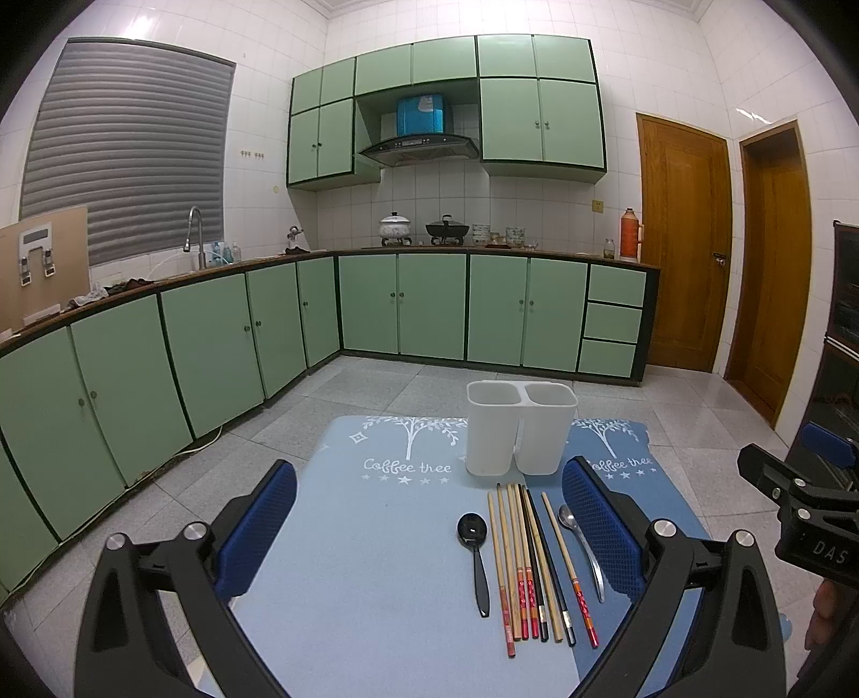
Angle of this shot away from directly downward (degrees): 71
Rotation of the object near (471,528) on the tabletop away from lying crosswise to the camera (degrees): 86
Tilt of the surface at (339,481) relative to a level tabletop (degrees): 0
